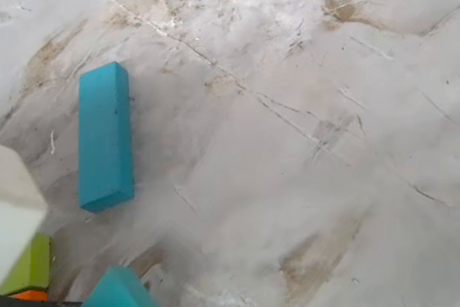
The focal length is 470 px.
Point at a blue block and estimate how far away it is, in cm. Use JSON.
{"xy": [106, 184], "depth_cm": 27.7}
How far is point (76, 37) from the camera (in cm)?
35.6
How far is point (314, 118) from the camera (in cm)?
27.2
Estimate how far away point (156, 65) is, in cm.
32.3
